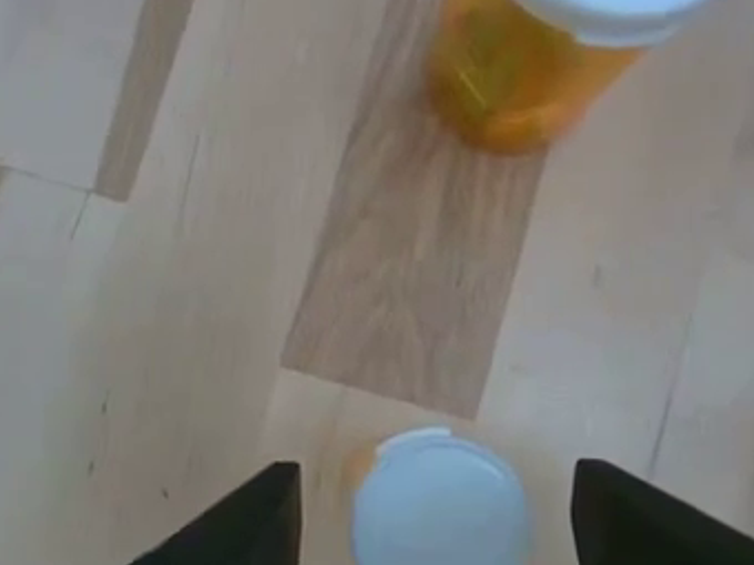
Reading the image line by line, starting at the top like a page of text, which of the yellow-pill bottle seen at 551,21 or the white cap seen at 442,532 comes later?
=> the white cap
Would tapping the yellow-pill bottle seen at 551,21 from the right move it closer to the middle of the image?
=> yes
